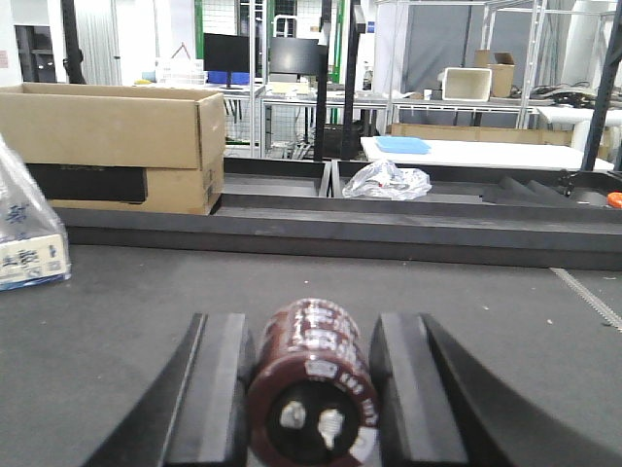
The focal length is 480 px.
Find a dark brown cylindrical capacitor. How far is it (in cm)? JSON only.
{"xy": [313, 390], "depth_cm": 10.1}
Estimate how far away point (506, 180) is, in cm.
179.9
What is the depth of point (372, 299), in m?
0.791
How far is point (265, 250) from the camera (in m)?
0.954
